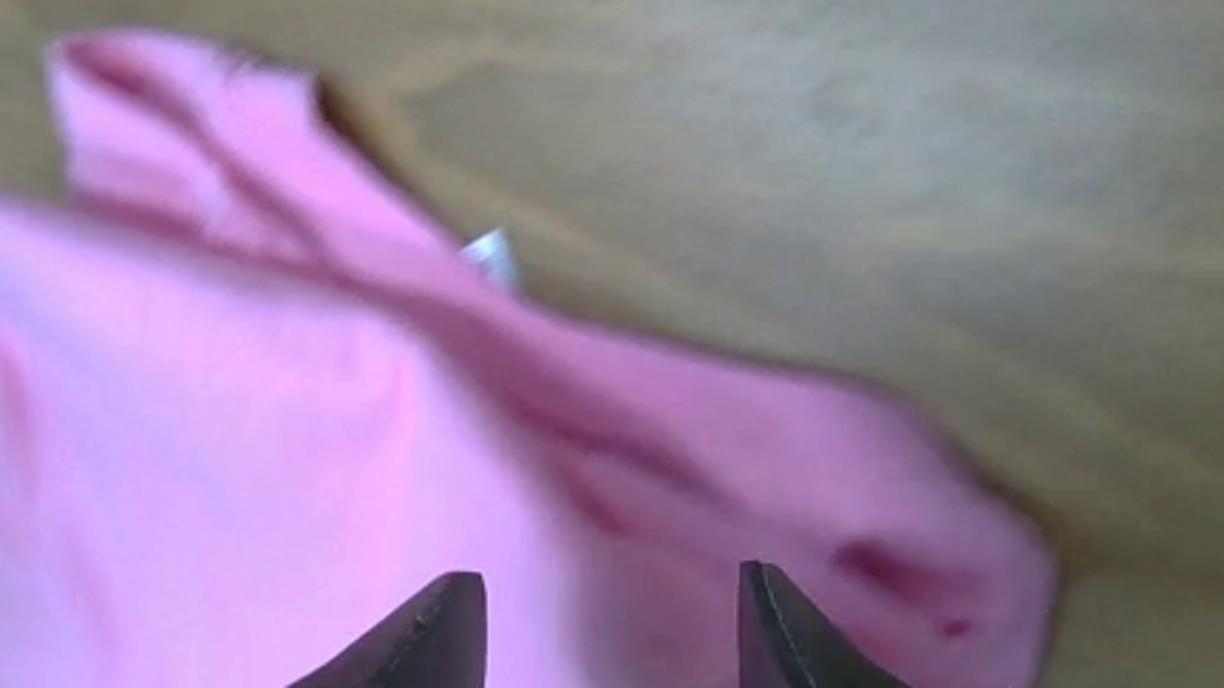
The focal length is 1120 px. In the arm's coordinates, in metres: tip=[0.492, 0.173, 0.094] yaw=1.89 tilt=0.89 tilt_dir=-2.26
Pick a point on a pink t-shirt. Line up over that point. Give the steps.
Pink t-shirt: at (219, 496)
Going straight down, the gripper lands at: (774, 523)
Offset right in the image ≈ -0.128 m
Offset up in the image ≈ -0.006 m (as if seen from straight overhead; perspective puts the point's pixel above the landing spot)
Image right, in the arm's axes = (cos(yaw), sin(yaw)) = (cos(1.89), sin(1.89)) = (-0.314, 0.949)
Image up, in the arm's axes = (-sin(yaw), cos(yaw)) = (-0.949, -0.314)
Move = offset right × image right + offset up × image up = -0.128 × (-0.314, 0.949) + (-0.006) × (-0.949, -0.314) = (0.046, -0.120) m
Target = tip + move = (0.492, 0.173) + (0.046, -0.120) = (0.538, 0.053) m
Distance to move = √(0.046² + (-0.120)²) = 0.129 m
Lined up to begin with (within 0.02 m)? 0.129 ≥ 0.02, so no
